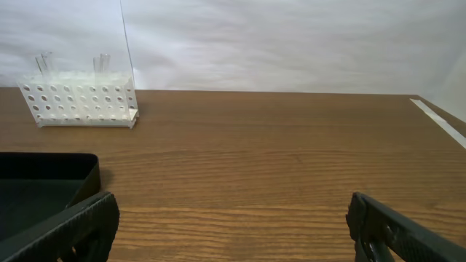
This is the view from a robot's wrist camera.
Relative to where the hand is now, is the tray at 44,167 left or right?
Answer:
left
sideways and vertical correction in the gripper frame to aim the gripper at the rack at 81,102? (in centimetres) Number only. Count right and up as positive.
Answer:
[-28.1, -8.2]
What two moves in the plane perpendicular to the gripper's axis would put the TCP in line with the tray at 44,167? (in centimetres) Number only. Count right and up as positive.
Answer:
[-25.7, -11.8]
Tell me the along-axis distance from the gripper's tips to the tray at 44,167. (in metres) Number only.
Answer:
0.182
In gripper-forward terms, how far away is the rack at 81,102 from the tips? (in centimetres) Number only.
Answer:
32.8
